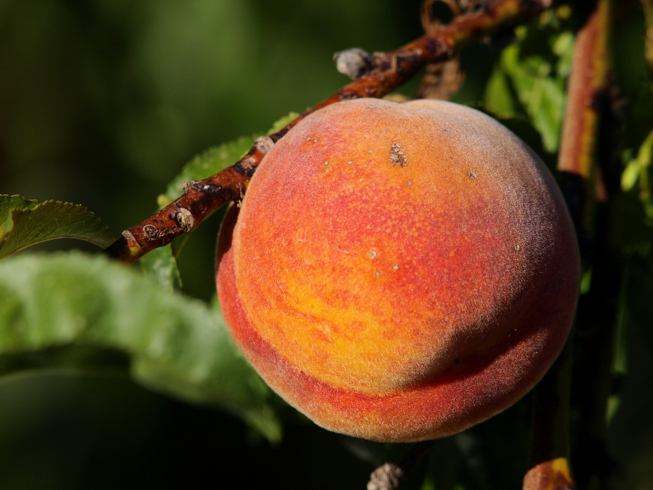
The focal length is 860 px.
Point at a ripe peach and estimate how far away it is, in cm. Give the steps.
Pixel: (400, 268)
Opposite edges: (217, 274), (577, 266)
Span in pixels = sqrt((577 - 217)^2 + (274 - 266)^2) = 360 px
Real span ≈ 6.4 cm
Distance from the camera = focal length * real span / span in pixels = 860 * 6.4 / 360 = 15.3 cm
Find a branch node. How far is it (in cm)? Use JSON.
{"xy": [353, 62], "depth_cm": 17.8}
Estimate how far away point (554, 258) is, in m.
0.16
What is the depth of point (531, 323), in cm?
15.7
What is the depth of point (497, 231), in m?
0.15
